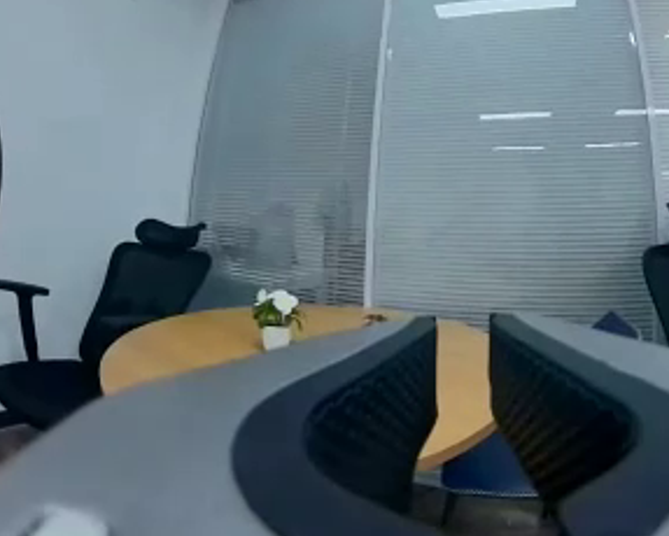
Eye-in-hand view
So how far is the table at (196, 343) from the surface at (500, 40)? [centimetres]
148.4 centimeters
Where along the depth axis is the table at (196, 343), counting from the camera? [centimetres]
98.6 centimeters
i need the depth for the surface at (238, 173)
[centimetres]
182.7 centimeters
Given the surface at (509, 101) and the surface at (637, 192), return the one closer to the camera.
the surface at (637, 192)
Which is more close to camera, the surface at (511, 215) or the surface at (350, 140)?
the surface at (511, 215)
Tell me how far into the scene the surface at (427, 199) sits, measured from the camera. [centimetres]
133.4 centimeters
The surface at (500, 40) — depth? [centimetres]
109.8 centimeters
